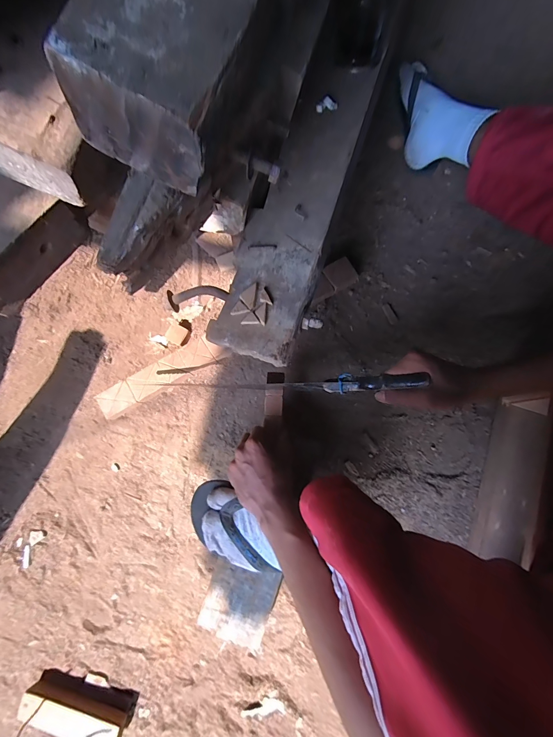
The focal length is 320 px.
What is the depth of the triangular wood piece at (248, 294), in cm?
41.5
